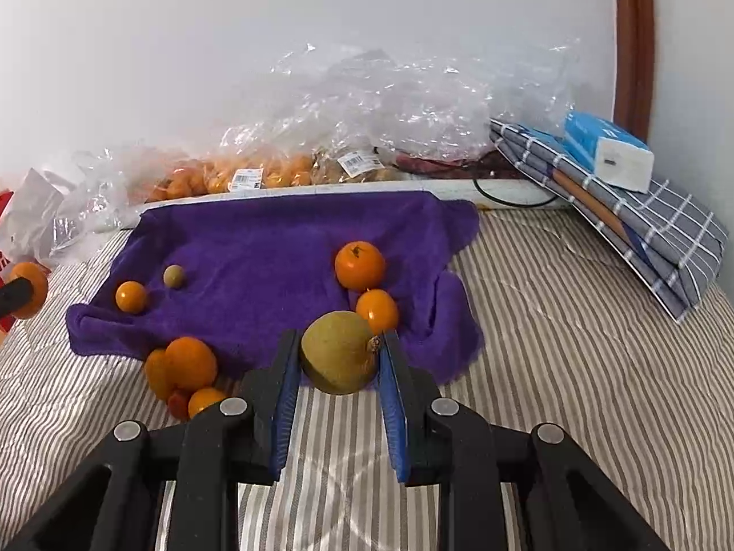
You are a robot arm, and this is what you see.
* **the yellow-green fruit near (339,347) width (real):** 2 centimetres.
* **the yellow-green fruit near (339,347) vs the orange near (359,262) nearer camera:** The yellow-green fruit.
